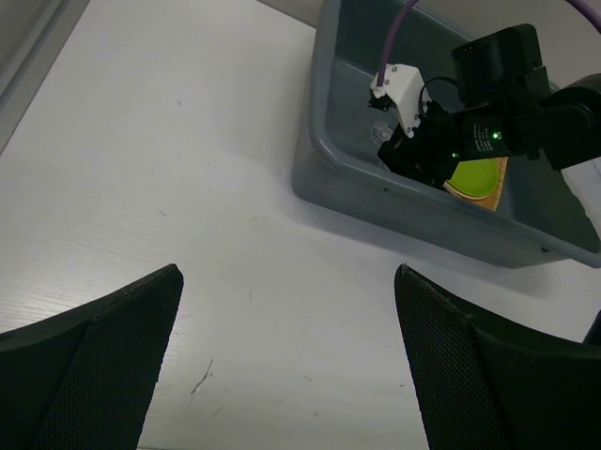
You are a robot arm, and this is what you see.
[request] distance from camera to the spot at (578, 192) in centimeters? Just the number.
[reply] 32.4
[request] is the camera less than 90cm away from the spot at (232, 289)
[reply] yes
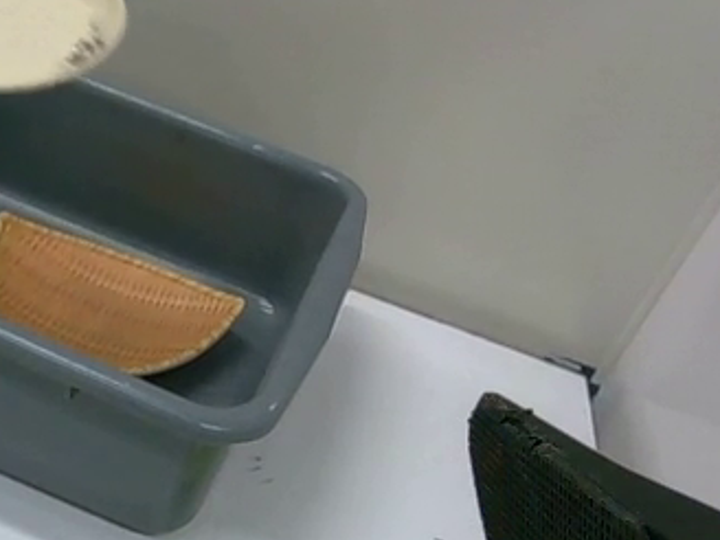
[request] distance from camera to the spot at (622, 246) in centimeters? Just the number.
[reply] 85.3
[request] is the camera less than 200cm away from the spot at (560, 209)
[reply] yes
